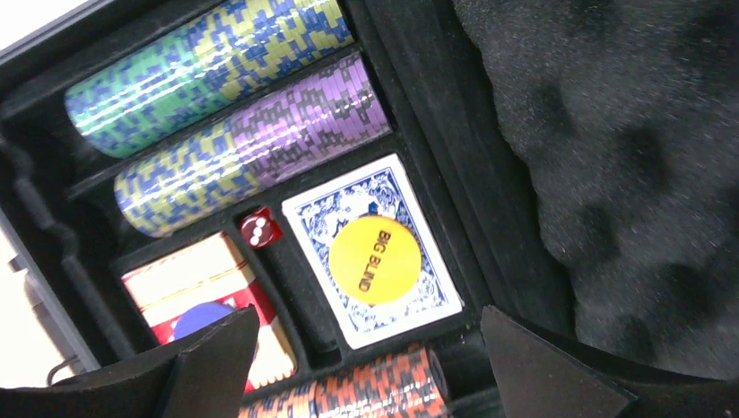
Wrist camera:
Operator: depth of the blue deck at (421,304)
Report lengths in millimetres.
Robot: roughly 208 millimetres
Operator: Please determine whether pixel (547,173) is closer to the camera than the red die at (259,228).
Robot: yes
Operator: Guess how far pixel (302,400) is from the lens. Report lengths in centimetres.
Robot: roughly 21.5 centimetres
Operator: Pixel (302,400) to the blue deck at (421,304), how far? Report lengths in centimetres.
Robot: roughly 8.6 centimetres
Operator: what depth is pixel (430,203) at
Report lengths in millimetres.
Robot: roughly 196 millimetres
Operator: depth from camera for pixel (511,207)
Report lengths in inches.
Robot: roughly 6.3 inches
